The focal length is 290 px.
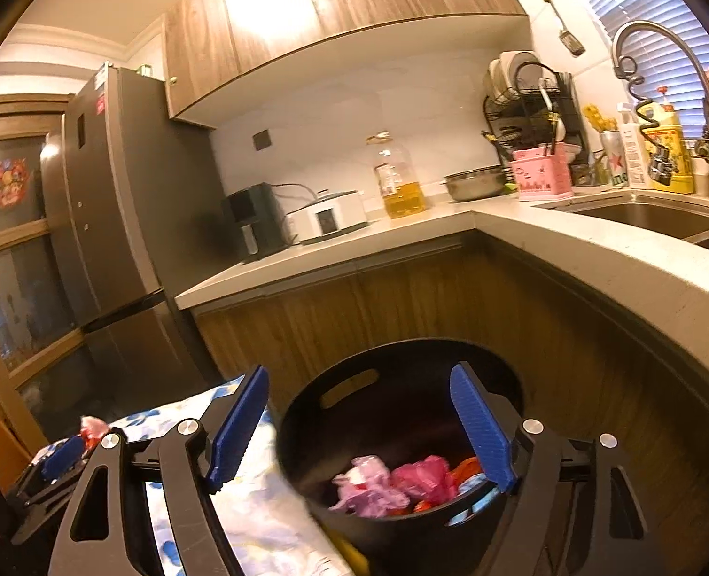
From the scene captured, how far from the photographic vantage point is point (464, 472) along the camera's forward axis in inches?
12.45

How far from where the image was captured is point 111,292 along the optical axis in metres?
0.78

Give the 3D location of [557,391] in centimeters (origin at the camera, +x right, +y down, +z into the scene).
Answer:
(35.3, 17.8, 39.0)

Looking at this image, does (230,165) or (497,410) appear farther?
(230,165)

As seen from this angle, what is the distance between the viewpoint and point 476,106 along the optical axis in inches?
41.73

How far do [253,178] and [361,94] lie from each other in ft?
2.13

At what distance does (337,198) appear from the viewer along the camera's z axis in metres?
0.98

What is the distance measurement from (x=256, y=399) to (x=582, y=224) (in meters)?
0.40

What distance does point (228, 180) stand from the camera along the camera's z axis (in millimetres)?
1303

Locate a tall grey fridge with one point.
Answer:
[111, 214]

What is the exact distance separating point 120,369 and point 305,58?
4.812 feet

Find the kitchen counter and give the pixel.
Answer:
(525, 237)

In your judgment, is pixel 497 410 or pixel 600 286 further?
pixel 600 286

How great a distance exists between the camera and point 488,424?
0.08 metres

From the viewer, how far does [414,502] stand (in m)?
0.27

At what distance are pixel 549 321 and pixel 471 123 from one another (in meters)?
1.08

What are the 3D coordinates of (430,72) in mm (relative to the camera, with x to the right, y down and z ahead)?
(344, -997, 1033)

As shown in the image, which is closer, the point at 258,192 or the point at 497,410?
the point at 497,410

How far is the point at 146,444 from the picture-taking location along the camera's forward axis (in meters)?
0.07

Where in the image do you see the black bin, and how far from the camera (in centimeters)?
(407, 524), 12.8 centimeters
